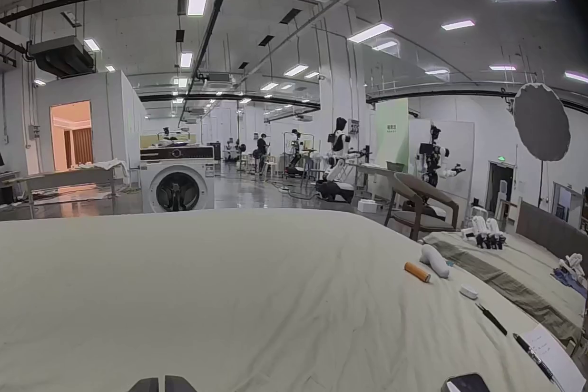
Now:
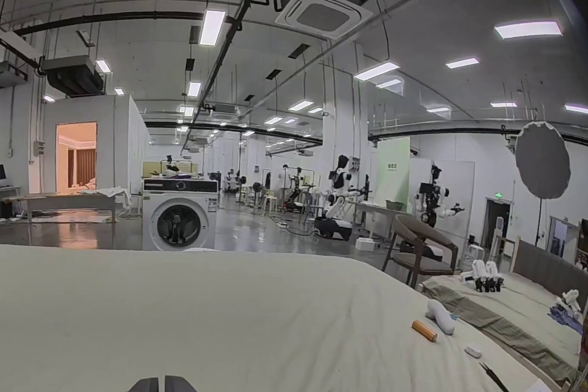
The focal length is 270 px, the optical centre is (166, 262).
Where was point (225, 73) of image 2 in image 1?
[217, 42]
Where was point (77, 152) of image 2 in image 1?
[73, 133]
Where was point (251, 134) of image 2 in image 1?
[248, 101]
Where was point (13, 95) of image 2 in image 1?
[3, 83]
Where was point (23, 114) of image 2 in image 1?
[15, 100]
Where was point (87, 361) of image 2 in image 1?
[85, 302]
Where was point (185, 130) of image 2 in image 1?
[181, 101]
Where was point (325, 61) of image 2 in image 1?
[317, 24]
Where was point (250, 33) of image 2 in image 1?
[238, 0]
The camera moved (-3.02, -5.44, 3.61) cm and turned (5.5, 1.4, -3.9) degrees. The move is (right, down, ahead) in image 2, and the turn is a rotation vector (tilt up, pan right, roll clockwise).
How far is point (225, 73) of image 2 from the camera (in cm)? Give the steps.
Same point in image 1: (217, 42)
Lens distortion: too large to triangulate
Estimated depth: about 753.8 cm
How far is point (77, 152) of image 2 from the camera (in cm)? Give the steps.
Same point in image 1: (73, 133)
Lens distortion: too large to triangulate
Estimated depth: about 675.5 cm
